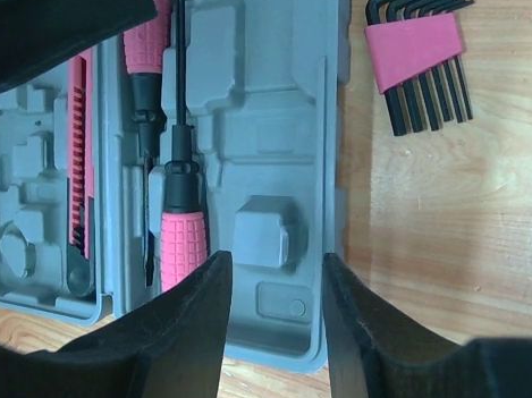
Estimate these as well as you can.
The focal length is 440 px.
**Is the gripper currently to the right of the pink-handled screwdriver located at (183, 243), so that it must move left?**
Yes

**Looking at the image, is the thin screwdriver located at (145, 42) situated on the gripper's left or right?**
Relative to the gripper, the thin screwdriver located at (145, 42) is on the left.

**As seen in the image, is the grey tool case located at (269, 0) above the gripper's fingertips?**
Yes.

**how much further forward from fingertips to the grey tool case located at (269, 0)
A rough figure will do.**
The remaining forward travel before the fingers are even with the grey tool case located at (269, 0) is 12 cm.

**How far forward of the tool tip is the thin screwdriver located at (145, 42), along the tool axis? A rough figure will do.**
Ignoring sideways offset, the thin screwdriver located at (145, 42) is ahead of the fingertips along the tool axis by 12 cm.

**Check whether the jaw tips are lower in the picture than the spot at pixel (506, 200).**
Yes.

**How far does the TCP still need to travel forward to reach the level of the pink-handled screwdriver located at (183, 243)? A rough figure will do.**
For the fingertips to be even with the pink-handled screwdriver located at (183, 243), the arm must advance 4 cm.

